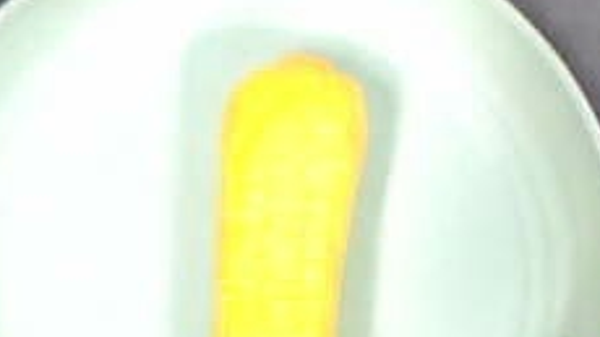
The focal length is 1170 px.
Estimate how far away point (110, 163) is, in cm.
34.0
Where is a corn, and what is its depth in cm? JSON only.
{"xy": [296, 126], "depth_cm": 30.5}
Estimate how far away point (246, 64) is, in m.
0.346
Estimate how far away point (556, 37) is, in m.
0.353
